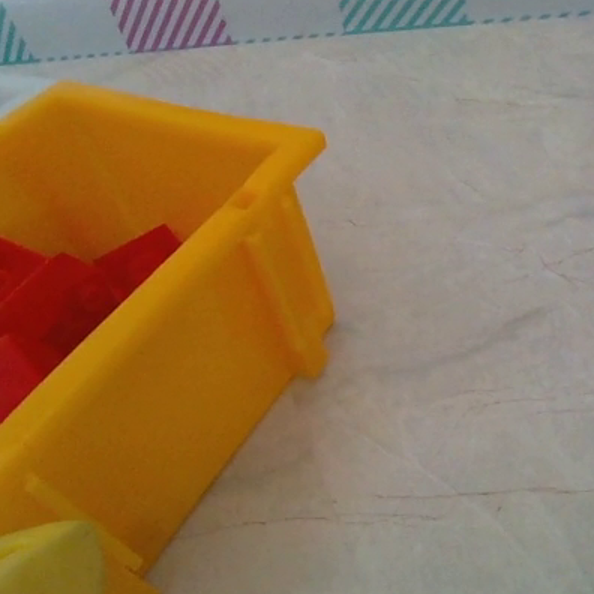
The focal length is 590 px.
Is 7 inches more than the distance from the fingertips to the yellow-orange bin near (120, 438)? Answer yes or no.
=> Yes.
